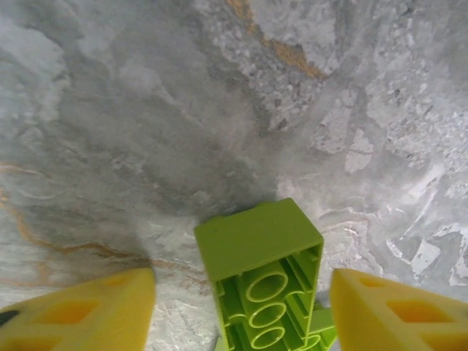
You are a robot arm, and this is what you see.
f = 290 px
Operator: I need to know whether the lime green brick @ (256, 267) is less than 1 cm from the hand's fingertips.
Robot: no
